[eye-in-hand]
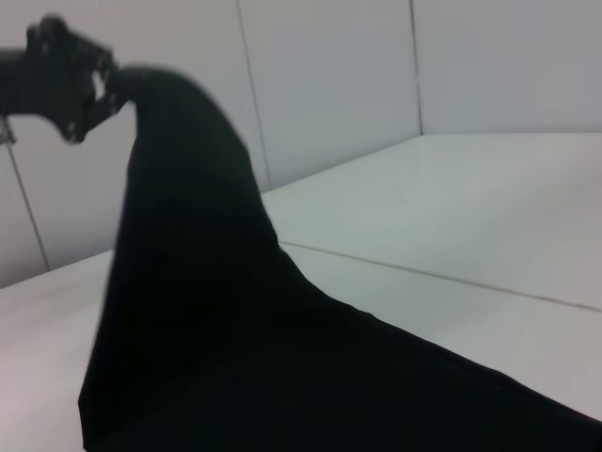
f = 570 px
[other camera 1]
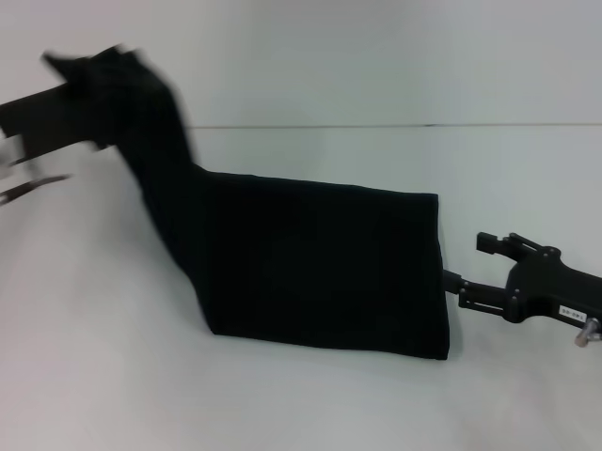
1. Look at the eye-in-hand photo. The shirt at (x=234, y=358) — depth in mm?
443mm
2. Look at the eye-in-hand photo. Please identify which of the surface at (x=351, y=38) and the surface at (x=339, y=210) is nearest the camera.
the surface at (x=339, y=210)
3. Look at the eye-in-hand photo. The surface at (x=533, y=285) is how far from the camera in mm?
482mm
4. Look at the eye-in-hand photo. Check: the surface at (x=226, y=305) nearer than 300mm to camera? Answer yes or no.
no
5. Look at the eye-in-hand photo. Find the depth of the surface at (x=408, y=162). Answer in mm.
1031mm
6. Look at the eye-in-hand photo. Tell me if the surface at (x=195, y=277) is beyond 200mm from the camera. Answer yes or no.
yes
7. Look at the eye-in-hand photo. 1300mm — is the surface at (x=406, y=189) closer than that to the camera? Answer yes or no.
yes
